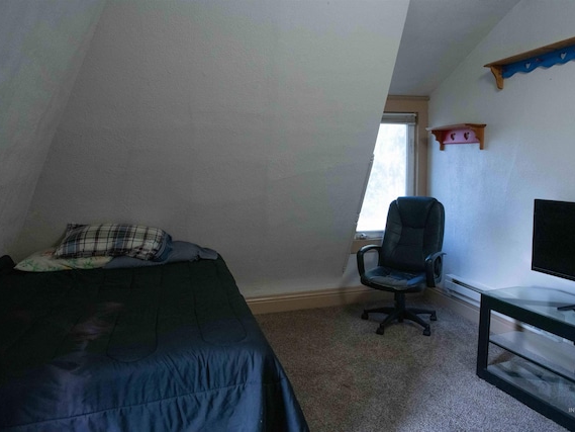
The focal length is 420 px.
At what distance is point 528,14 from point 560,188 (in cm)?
125

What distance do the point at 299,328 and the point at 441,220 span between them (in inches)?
59.3

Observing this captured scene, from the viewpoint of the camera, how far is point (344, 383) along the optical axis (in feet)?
8.83

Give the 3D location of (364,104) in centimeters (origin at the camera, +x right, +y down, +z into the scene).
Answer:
(54, -78, 294)

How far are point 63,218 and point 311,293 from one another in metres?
2.22

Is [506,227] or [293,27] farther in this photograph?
[506,227]

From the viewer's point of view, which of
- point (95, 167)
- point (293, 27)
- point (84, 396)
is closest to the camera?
point (84, 396)

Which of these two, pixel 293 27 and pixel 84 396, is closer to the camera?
pixel 84 396

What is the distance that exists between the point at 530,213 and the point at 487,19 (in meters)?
1.47

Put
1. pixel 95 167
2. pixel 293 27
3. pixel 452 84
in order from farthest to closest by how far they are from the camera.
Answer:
pixel 452 84
pixel 95 167
pixel 293 27

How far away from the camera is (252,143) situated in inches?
118

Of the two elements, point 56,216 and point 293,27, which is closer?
point 293,27

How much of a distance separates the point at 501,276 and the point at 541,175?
85 cm

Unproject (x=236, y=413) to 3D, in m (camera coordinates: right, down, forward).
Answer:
(-0.20, 0.77, 1.65)

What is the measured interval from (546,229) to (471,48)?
168 centimetres

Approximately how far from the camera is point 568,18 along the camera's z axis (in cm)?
265

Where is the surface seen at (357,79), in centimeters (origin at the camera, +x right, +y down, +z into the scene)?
(46, -90, 278)

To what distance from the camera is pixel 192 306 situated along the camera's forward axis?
2154 mm

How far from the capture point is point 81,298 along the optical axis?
2283mm

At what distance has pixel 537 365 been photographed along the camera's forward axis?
8.30ft

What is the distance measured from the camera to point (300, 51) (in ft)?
8.37

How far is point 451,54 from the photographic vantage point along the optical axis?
3471 mm

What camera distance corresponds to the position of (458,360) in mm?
2956
